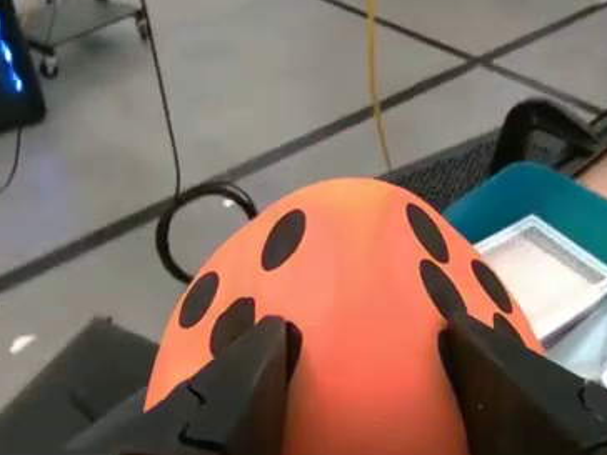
i need the depth for pixel <165, 175>
(Unit: meters) Tell me briefly.
Maybe 1.84 meters.
Seen from the camera, which is farther off, pixel <270, 144> or pixel <329, 29>? Answer in a sentence.
Pixel <329, 29> is the more distant one.
Please tell me the depth of pixel <247, 75> as seen from the camera. (Unit: meters) Tell me briefly.
2.42 meters, roughly.
6 meters: is pixel <434, 12> farther than that from the camera?
Nope
